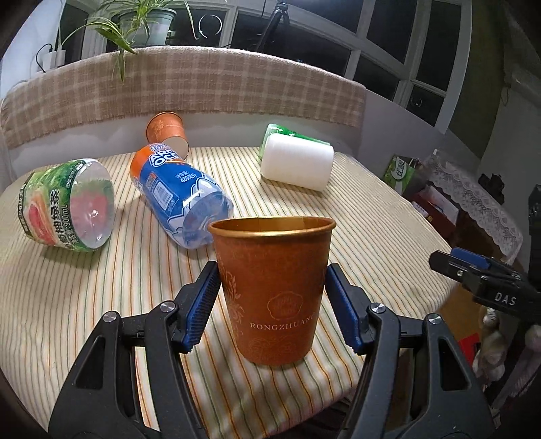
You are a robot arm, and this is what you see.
Question: Find the depth of the blue bottle seen at [179, 192]. Give it in inches. Digits only.
Answer: 6.1

Question: For this image, is the white cylinder seen at [298, 165] less than 20 in away from the camera?
Answer: yes

Question: I want to know how far point [331, 68] is from the camera. Give it in inches. Digits only.
Answer: 45.1

Question: Is the orange paper cup seen at [276, 290] more remote from the camera than the striped tablecloth seen at [372, 230]?
Answer: no

Question: Give me the range from the camera to point [237, 76]. Give it in inches. Digits only.
Answer: 13.2

Question: Please report the distance between the lens and point [128, 361]. Give it in inches. Digits only.
Answer: 2.0

Question: How much further from the lens than point [161, 232] is point [296, 36] (inches)? Digits only.
Answer: 28.6

